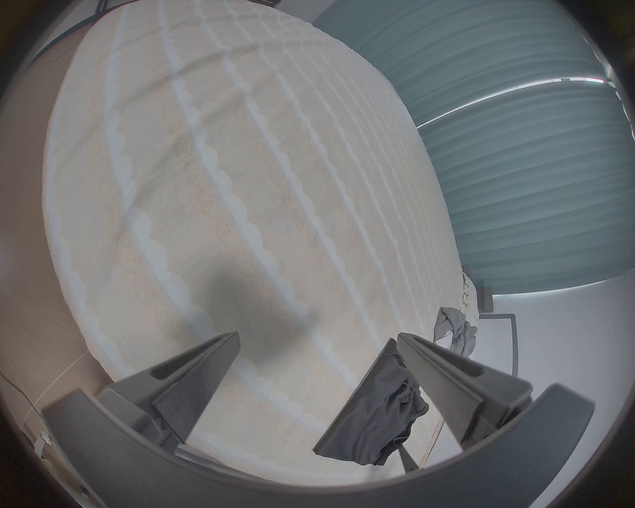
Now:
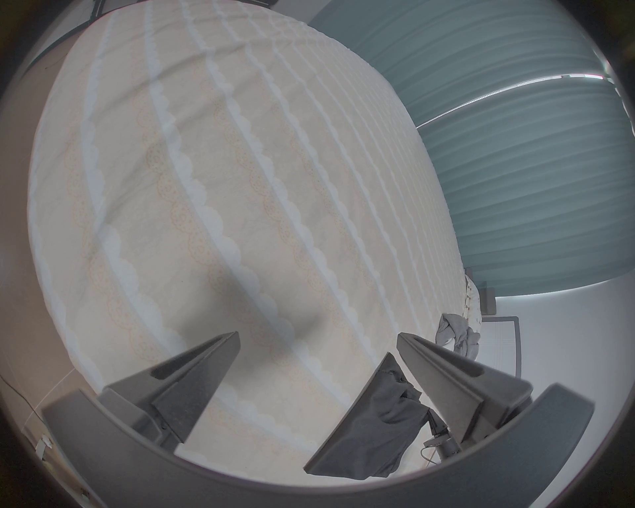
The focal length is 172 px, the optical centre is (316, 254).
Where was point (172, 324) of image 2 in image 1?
[199, 302]
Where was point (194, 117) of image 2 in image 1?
[217, 113]
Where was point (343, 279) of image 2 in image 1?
[350, 266]
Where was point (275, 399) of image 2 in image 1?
[290, 376]
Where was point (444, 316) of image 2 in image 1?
[443, 309]
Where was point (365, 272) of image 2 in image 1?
[370, 261]
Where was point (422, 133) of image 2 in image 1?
[422, 133]
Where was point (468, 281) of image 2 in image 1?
[466, 278]
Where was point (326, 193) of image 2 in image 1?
[335, 188]
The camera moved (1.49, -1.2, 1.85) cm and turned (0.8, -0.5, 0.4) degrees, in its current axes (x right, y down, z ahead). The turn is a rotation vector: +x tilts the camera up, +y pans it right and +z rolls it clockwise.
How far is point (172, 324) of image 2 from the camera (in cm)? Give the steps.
In image 1: (199, 302)
Lens distortion: too large to triangulate
Depth ≈ 9.5 cm
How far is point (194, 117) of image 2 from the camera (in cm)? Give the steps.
In image 1: (217, 113)
Lens distortion: too large to triangulate
Depth ≈ 11.5 cm
